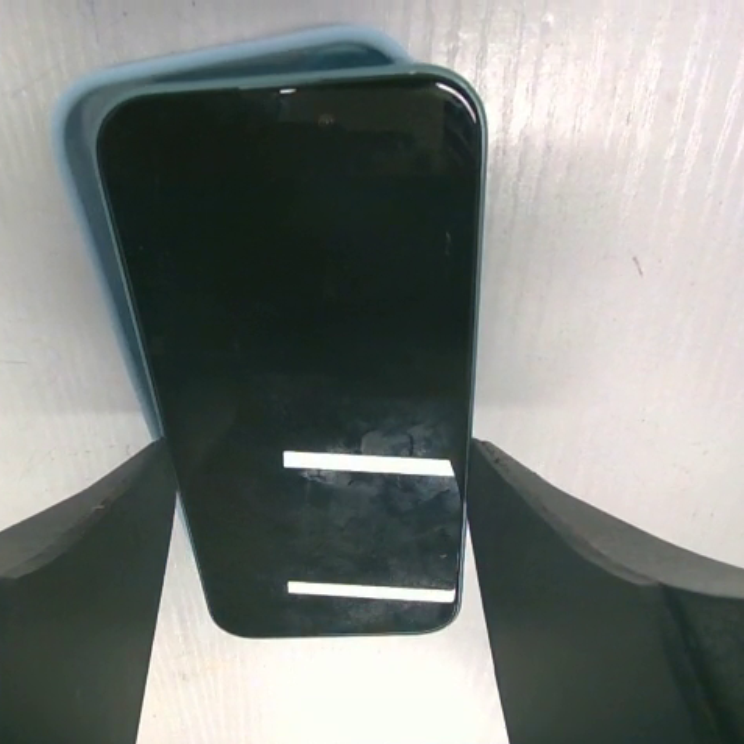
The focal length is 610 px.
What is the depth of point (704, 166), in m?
0.138
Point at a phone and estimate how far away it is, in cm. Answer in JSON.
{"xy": [297, 222], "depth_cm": 11.7}
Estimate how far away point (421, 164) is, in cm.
11.2
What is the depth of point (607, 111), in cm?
13.3
